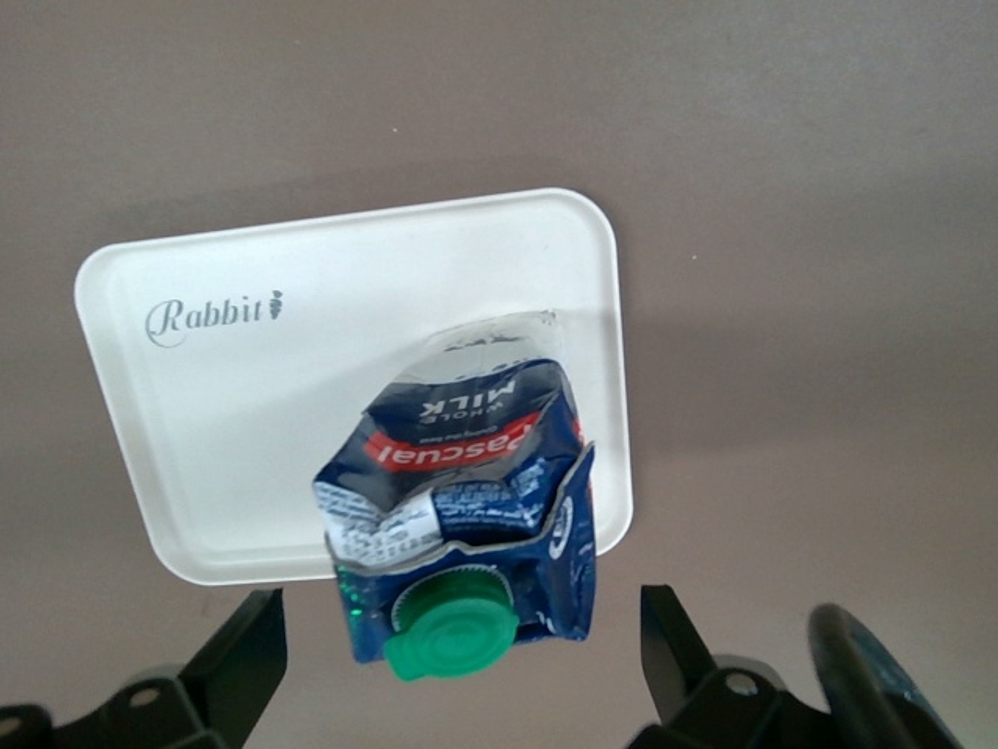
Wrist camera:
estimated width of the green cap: 0.033 meters
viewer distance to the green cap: 0.150 meters
